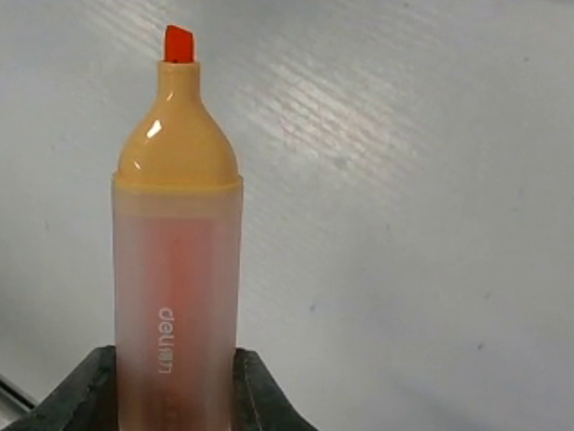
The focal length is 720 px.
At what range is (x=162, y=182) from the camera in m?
0.122

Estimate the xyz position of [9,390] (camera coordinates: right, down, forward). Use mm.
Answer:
(-136, 85, 331)

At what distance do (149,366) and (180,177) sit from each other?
37mm

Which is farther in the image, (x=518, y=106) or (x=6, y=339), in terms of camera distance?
(x=6, y=339)

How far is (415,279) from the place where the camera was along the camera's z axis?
0.971 ft

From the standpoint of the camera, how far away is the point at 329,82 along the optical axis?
30.6 cm

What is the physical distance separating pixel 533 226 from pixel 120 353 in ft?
0.658

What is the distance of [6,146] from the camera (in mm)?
334

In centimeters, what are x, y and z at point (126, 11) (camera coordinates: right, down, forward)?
(-7.3, -9.2, 32.5)

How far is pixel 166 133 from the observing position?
0.404ft

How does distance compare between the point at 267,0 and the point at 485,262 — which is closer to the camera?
the point at 485,262

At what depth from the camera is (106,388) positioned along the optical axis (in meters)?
0.119

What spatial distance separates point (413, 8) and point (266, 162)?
0.279ft

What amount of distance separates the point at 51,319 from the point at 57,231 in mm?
42

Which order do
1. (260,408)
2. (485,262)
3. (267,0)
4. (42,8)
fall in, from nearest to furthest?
(260,408)
(485,262)
(267,0)
(42,8)

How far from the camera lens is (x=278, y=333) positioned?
30.6 cm

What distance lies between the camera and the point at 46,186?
32.9 cm

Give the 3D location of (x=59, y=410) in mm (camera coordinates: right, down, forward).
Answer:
(-34, 29, 102)

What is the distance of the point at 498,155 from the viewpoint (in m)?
0.292

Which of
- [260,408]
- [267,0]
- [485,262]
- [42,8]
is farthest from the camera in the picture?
[42,8]

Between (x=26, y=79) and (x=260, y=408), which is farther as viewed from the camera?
(x=26, y=79)

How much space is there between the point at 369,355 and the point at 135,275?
188mm

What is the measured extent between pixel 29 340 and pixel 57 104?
0.113 metres
